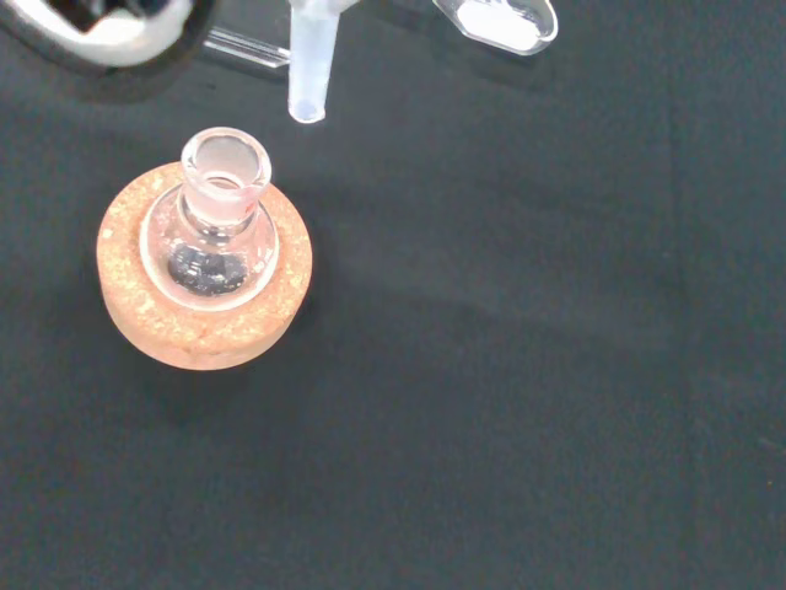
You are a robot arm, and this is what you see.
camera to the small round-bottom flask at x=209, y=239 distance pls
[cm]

Approximately 25.9cm

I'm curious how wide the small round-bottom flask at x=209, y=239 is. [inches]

Approximately 1.8in

